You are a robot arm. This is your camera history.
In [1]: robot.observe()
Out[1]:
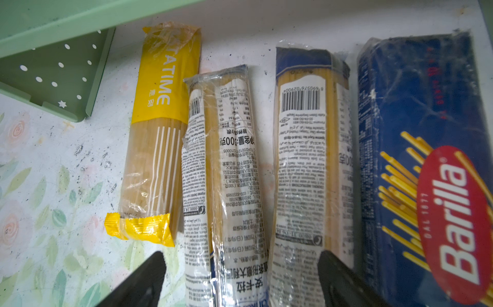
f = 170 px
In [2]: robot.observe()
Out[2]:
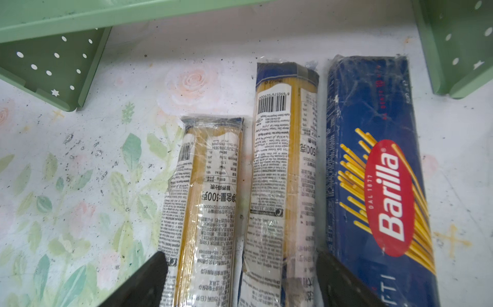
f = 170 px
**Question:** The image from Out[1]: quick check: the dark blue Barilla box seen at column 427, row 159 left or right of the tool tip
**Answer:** right

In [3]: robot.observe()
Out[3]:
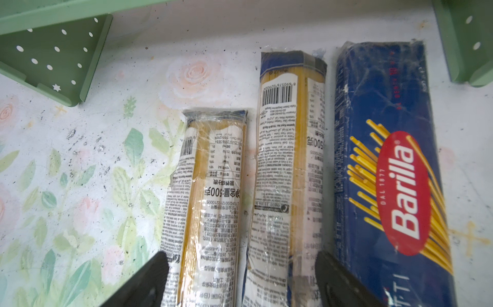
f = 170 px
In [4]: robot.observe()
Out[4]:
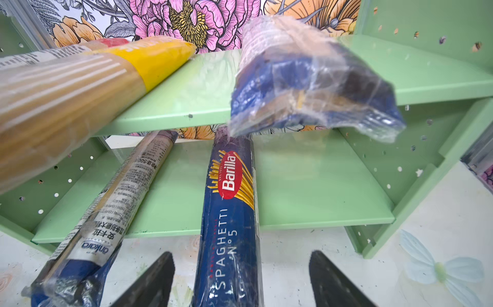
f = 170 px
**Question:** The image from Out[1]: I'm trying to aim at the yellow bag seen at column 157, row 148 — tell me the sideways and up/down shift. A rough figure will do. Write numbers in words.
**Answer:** nine centimetres to the left; two centimetres up

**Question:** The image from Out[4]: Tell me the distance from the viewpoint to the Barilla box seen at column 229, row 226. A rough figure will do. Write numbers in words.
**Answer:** seventeen centimetres

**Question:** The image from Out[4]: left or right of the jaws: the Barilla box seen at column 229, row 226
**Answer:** left

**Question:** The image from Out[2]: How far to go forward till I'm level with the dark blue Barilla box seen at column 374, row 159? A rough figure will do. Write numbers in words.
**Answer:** seven centimetres

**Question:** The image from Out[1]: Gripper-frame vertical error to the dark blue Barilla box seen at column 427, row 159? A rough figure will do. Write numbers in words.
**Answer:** four centimetres up

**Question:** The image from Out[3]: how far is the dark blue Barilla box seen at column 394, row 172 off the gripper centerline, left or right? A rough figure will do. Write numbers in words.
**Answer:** twelve centimetres to the right

